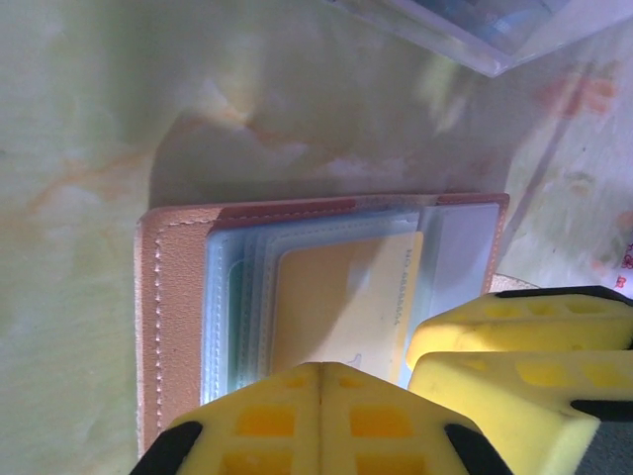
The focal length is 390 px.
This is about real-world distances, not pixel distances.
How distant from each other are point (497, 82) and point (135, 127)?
0.144 metres

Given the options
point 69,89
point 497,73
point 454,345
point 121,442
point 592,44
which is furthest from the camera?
point 592,44

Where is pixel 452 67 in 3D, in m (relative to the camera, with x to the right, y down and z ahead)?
(0.046, -0.058, 0.132)

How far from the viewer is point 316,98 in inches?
3.76

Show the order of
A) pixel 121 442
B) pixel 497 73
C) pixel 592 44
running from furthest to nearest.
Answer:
pixel 592 44 → pixel 497 73 → pixel 121 442

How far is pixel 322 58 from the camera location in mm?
94

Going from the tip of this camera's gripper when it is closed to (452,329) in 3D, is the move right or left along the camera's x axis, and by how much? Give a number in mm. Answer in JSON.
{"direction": "right", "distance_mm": 40}

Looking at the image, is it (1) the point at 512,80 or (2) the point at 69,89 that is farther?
(1) the point at 512,80

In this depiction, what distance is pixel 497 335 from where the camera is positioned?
0.114 m

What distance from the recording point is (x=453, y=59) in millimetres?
130

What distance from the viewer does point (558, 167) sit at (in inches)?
9.22

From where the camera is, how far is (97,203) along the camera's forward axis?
6.8cm

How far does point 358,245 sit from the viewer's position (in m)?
0.103

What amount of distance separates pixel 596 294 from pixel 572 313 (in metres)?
0.016

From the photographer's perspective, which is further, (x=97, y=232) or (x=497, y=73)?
(x=497, y=73)

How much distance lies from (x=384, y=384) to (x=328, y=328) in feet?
0.088

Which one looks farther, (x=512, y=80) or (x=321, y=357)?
(x=512, y=80)

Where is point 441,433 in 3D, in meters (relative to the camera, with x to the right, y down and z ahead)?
(0.020, 0.031, 0.061)

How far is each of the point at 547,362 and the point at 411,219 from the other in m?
0.053

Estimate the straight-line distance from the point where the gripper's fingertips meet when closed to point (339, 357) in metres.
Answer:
0.015

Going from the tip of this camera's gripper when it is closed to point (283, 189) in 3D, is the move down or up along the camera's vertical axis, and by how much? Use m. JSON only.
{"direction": "up", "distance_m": 0.042}

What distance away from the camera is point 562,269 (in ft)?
1.006

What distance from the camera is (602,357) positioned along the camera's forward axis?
0.089 meters

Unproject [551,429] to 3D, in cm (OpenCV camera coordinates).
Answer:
(4.5, 3.7, 7.4)

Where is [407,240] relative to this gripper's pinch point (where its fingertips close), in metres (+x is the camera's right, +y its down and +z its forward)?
(0.027, -0.029, 0.025)

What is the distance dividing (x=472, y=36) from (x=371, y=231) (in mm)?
72

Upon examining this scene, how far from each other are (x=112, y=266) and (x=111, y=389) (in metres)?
0.027
